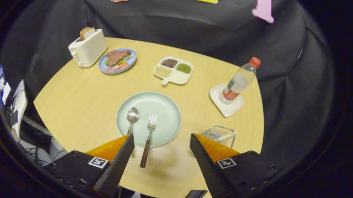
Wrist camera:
Depth-wise, of the white toaster near column 88, row 48 and the fork near column 148, row 137, the nearer is the fork.
When the divided snack dish near column 173, row 69 and the spoon near column 131, row 116 are compared by camera distance, the farther is the divided snack dish.
In camera coordinates, the pale green plate near column 164, row 111 has a depth of 36 cm.
The real width of the divided snack dish near column 173, row 69 is roughly 16 cm.
